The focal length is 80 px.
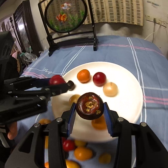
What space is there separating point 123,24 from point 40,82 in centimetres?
110.0

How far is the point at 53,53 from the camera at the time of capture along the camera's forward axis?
1.761 ft

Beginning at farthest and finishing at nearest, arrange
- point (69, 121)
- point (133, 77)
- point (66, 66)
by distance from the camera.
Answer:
point (66, 66) → point (133, 77) → point (69, 121)

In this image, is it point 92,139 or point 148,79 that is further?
point 148,79

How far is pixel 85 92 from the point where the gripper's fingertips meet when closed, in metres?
0.116

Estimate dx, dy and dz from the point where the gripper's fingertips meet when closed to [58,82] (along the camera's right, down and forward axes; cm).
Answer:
(-5.9, -4.1, 1.6)

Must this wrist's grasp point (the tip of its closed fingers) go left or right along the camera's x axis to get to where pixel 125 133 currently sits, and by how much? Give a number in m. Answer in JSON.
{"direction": "right", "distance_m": 0.023}

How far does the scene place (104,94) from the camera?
22.1cm

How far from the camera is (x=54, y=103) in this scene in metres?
0.212

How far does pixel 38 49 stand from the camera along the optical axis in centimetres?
136.3

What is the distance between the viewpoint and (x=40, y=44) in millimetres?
1403

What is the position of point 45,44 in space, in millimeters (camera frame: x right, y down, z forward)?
(-820, -823, 1361)

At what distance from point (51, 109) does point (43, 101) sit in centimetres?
18.0

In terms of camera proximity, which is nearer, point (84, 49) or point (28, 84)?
point (28, 84)

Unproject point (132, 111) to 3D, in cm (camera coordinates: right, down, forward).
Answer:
(11.4, 6.6, 15.6)

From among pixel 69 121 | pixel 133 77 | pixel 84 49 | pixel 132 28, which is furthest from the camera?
pixel 132 28

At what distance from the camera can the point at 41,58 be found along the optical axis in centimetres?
52.2

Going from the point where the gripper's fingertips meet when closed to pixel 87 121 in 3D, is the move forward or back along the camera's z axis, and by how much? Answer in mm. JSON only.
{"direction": "forward", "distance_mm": 53}

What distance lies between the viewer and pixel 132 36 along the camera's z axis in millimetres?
767

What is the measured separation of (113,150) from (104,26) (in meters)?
1.168

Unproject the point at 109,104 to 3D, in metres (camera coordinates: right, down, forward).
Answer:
(0.068, 0.054, 0.199)

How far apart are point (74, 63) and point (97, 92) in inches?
7.89

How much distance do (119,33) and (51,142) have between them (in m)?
1.173

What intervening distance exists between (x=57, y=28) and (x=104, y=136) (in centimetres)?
61.4

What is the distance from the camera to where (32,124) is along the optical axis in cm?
20.5

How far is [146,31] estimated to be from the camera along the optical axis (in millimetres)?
608

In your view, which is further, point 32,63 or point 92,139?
point 32,63
